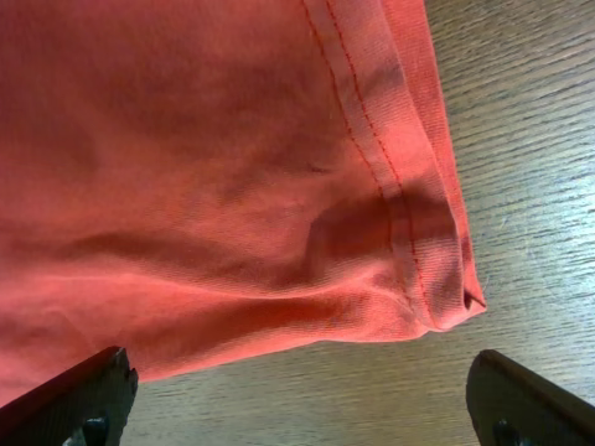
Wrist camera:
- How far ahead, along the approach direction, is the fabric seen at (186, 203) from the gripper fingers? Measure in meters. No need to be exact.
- 0.06 m
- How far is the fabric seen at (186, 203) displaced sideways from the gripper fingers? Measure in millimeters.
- 40 mm left
